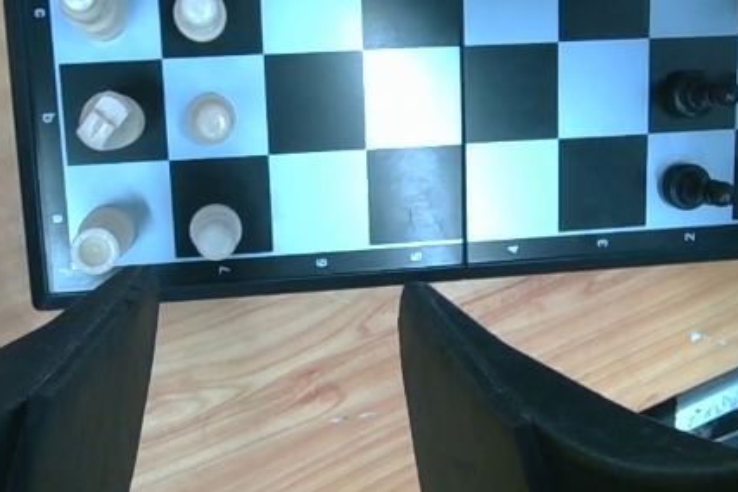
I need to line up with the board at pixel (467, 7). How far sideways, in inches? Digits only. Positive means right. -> +2.3
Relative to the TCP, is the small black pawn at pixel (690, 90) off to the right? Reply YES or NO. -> YES
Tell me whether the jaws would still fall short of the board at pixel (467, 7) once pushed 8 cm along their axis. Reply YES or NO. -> YES
